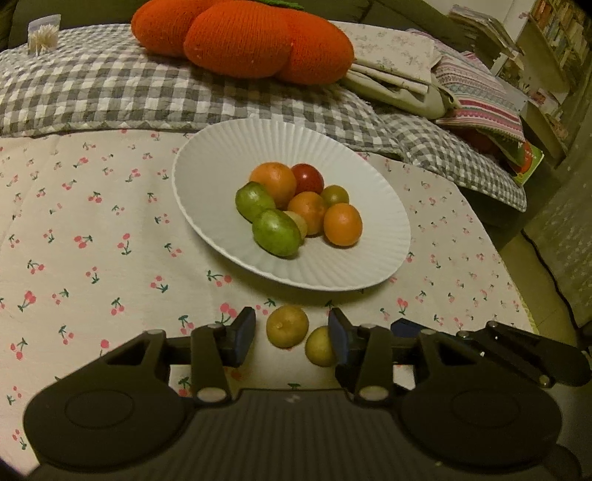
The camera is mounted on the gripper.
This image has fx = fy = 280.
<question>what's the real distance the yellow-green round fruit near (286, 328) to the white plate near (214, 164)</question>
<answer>Just about 15.1 centimetres.</answer>
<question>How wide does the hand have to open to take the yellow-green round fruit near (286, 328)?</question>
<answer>I'd put it at 2.7 centimetres.</answer>
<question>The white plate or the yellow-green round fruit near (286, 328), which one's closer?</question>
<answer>Looks like the yellow-green round fruit.</answer>
